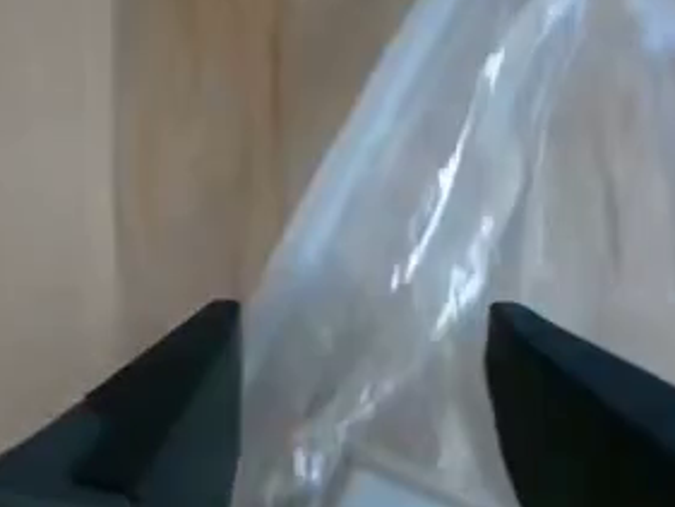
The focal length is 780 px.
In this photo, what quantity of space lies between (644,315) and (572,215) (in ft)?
0.06

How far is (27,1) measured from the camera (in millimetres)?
129

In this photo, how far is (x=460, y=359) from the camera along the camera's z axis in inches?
4.82

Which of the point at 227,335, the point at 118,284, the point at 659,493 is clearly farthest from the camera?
the point at 118,284

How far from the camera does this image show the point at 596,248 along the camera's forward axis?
12.7 centimetres

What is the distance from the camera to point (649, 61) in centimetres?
13.4

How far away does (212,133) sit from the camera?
0.415ft

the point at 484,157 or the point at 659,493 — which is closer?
the point at 659,493

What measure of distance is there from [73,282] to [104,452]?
0.06 m

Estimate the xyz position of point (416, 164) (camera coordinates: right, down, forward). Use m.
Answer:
(0.013, -0.015, 0.128)

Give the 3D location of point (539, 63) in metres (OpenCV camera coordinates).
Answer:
(0.034, -0.033, 0.132)

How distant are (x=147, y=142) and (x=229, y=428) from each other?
2.07 inches

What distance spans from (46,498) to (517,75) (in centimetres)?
10.2

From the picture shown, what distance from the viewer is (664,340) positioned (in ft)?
0.41

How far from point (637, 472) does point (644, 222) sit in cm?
6.7

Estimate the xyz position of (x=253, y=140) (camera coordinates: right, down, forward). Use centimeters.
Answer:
(-1.4, -1.9, 12.7)

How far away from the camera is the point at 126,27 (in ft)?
0.42

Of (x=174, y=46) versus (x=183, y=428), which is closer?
(x=183, y=428)

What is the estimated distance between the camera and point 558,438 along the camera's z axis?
0.281 feet

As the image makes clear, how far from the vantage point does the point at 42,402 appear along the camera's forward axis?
0.12 m

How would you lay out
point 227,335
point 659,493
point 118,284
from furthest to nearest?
point 118,284 > point 227,335 > point 659,493

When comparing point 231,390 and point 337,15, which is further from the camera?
point 337,15
